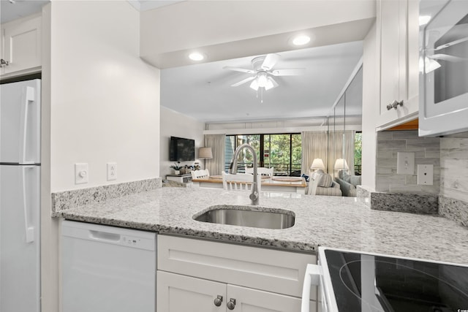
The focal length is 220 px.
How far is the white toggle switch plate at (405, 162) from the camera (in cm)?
122.6
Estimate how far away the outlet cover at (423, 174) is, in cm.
119.6
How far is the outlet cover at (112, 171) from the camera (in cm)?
151.1
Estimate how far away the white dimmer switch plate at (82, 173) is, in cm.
131.5
